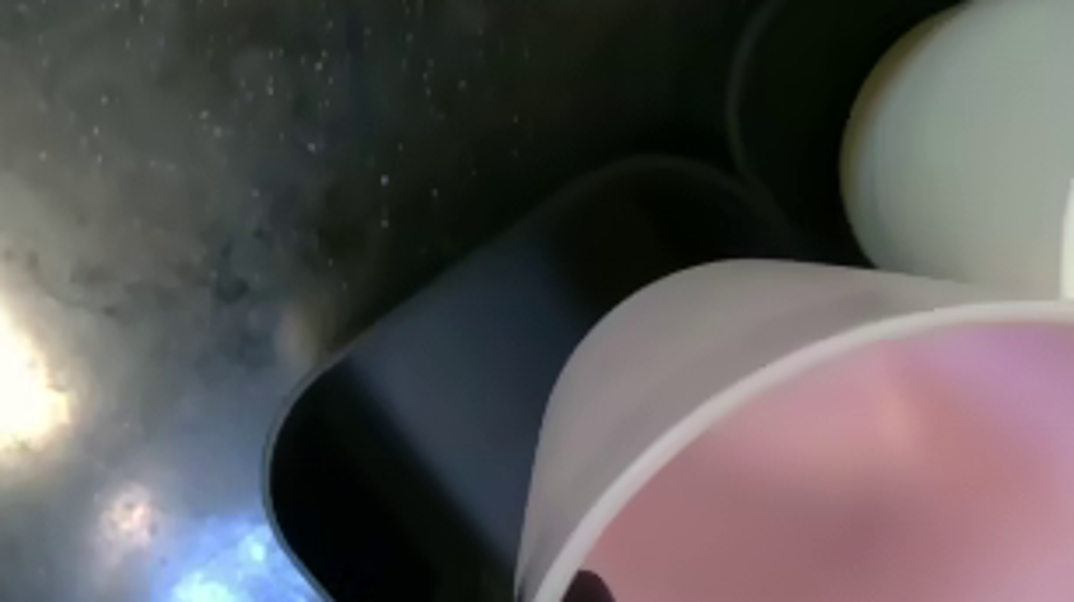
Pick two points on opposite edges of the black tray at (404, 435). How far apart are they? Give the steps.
Actual span ≈ 11.1 cm
Edges: (310, 573), (739, 186)
Apparent span = √((739 − 310)² + (573 − 186)²) = 578 px
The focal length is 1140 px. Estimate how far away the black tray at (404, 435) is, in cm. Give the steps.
Depth = focal length × actual span ÷ apparent span = 1140 × 11.1 ÷ 578 = 21.9 cm
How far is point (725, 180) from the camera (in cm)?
22.0
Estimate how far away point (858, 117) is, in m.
0.209
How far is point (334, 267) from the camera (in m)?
0.211
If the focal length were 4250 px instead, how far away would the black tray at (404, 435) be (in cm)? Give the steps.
Depth = focal length × actual span ÷ apparent span = 4250 × 11.1 ÷ 578 = 81.6 cm
